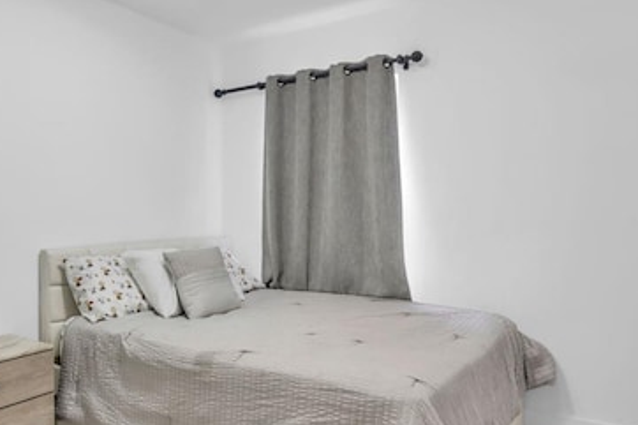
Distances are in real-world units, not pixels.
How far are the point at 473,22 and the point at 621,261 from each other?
1553mm

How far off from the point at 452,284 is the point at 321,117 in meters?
1.39

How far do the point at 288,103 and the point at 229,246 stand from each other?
3.81 ft

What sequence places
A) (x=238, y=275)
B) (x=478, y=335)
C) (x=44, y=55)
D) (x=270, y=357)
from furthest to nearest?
(x=238, y=275) > (x=44, y=55) > (x=478, y=335) > (x=270, y=357)

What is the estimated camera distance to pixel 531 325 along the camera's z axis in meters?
2.87

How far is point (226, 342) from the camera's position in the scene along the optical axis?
6.98ft

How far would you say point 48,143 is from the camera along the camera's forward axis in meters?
2.75

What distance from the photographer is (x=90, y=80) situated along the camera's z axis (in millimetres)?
2999

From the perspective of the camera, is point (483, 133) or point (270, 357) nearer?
point (270, 357)

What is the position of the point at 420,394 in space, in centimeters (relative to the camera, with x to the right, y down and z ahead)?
(32, 58, 161)

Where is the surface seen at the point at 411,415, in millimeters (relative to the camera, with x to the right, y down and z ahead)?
(276, 617, 1546)

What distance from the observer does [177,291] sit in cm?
273

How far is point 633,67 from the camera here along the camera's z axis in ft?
8.76

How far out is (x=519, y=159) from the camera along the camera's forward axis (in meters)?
2.94

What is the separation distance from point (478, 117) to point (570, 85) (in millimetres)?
482

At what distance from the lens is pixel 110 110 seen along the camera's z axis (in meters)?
3.12

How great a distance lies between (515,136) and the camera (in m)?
2.95

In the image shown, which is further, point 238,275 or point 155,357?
point 238,275

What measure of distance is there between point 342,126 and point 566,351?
1.85m

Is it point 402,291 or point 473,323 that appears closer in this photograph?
point 473,323

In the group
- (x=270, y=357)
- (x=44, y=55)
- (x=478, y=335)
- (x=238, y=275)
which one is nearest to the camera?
(x=270, y=357)

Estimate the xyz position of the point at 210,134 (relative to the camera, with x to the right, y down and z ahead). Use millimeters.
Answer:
(-859, -602, 3944)

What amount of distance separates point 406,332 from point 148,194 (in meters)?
1.99
